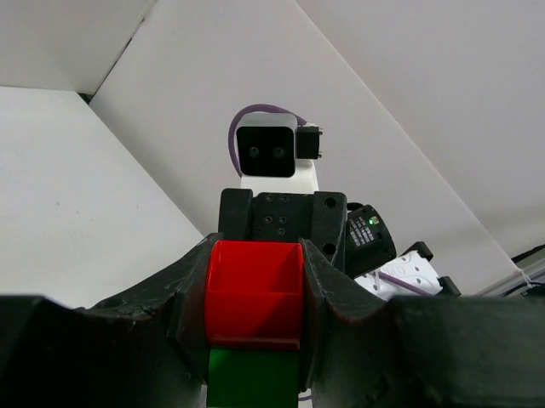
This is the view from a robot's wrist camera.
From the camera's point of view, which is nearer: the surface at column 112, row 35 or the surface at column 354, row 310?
The surface at column 354, row 310, it seems.
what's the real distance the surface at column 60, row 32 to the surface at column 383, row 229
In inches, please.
It's about 30.6 inches.
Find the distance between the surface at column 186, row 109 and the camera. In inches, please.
Depth: 34.0 inches.
